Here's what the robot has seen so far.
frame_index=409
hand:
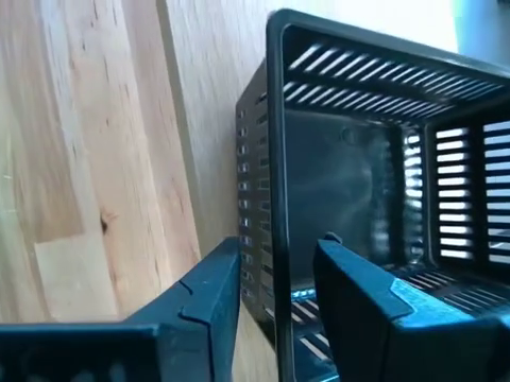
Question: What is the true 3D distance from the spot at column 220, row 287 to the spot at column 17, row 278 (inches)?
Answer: From the spot at column 220, row 287 to the spot at column 17, row 278 it is 8.9 inches.

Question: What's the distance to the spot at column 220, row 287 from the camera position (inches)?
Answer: Relative to the camera, the spot at column 220, row 287 sits at a depth of 2.7 inches.

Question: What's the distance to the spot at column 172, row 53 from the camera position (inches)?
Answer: Seen from the camera, the spot at column 172, row 53 lies at a depth of 11.4 inches.

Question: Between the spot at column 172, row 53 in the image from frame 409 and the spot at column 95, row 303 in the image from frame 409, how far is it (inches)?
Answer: From the spot at column 95, row 303 in the image from frame 409 to the spot at column 172, row 53 in the image from frame 409 it is 8.3 inches.

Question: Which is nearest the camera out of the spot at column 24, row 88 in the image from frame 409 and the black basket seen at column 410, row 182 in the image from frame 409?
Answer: Weighing the spot at column 24, row 88 in the image from frame 409 against the black basket seen at column 410, row 182 in the image from frame 409 for camera distance, the nearer is the spot at column 24, row 88 in the image from frame 409.

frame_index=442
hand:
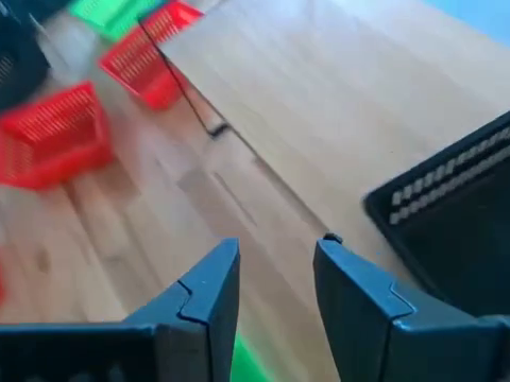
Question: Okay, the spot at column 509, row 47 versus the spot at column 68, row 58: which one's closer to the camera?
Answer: The spot at column 509, row 47 and the spot at column 68, row 58 differ in depth, and the closer of them is the spot at column 509, row 47.

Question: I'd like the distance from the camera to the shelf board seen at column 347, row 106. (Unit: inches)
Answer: Seen from the camera, the shelf board seen at column 347, row 106 lies at a depth of 10.7 inches.

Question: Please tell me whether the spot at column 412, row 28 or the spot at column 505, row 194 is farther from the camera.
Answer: As for the spot at column 412, row 28 and the spot at column 505, row 194, the farther away is the spot at column 412, row 28.

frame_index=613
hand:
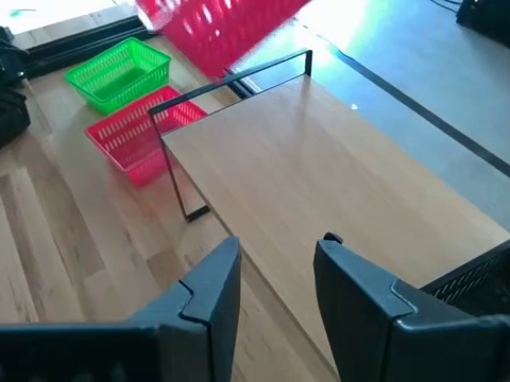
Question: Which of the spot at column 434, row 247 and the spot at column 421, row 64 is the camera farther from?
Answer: Depth comparison of the spot at column 434, row 247 and the spot at column 421, row 64: the farther is the spot at column 421, row 64.

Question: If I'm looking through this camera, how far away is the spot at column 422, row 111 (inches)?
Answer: In camera coordinates, the spot at column 422, row 111 has a depth of 78.9 inches.

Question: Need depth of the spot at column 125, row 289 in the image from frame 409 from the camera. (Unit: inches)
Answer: The range from the camera to the spot at column 125, row 289 in the image from frame 409 is 10.4 inches.

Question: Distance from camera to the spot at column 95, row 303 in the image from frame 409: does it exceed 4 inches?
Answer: Yes.

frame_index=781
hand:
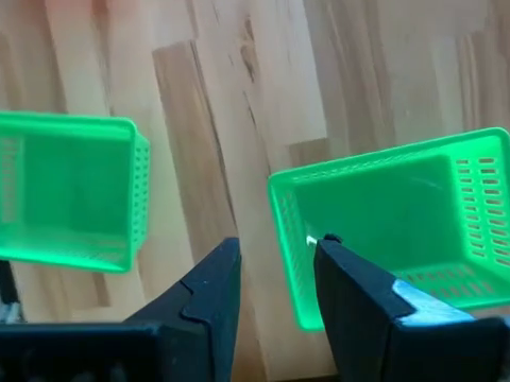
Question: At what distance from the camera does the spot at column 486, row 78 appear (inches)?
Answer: In camera coordinates, the spot at column 486, row 78 has a depth of 10.4 inches.

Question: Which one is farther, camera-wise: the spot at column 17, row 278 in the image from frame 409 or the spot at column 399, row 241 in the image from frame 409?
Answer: Comparing the spot at column 399, row 241 in the image from frame 409 and the spot at column 17, row 278 in the image from frame 409, the more distant object is the spot at column 399, row 241 in the image from frame 409.

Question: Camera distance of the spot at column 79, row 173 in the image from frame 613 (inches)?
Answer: The distance from the camera to the spot at column 79, row 173 in the image from frame 613 is 20.6 inches.

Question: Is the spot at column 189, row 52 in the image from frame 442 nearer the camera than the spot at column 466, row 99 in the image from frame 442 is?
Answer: No.

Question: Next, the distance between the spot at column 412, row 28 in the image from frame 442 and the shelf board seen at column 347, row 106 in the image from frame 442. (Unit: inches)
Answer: From the spot at column 412, row 28 in the image from frame 442 to the shelf board seen at column 347, row 106 in the image from frame 442 it is 3.7 inches.

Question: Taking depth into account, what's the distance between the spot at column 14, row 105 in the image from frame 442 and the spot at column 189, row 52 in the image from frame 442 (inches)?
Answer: The spot at column 189, row 52 in the image from frame 442 lies at a distance from the spot at column 14, row 105 in the image from frame 442 of about 15.6 inches.

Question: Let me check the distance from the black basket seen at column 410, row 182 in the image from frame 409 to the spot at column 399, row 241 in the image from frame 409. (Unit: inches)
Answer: The spot at column 399, row 241 in the image from frame 409 lies at a distance from the black basket seen at column 410, row 182 in the image from frame 409 of about 2.0 inches.

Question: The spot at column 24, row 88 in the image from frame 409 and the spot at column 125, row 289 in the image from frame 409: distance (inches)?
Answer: The real-world distance between the spot at column 24, row 88 in the image from frame 409 and the spot at column 125, row 289 in the image from frame 409 is approximately 6.4 inches.

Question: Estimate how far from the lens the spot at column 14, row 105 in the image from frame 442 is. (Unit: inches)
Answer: The spot at column 14, row 105 in the image from frame 442 is at a depth of 21.5 inches.

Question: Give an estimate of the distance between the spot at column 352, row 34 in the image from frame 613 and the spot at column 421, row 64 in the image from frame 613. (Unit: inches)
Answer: Measured point to point, the spot at column 352, row 34 in the image from frame 613 and the spot at column 421, row 64 in the image from frame 613 are 21.2 inches apart.

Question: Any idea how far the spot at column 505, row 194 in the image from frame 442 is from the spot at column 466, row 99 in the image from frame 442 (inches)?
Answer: The actual distance between the spot at column 505, row 194 in the image from frame 442 and the spot at column 466, row 99 in the image from frame 442 is close to 2.9 inches.

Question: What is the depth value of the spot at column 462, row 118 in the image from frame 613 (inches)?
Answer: Looking through the camera, the spot at column 462, row 118 in the image from frame 613 is about 77.7 inches away.

